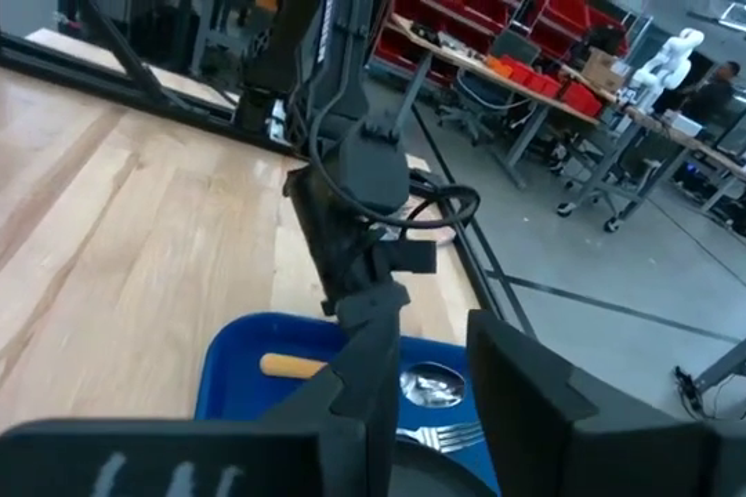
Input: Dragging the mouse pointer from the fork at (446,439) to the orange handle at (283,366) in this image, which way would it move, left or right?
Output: Left
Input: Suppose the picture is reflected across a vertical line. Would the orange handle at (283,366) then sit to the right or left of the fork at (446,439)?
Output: Right
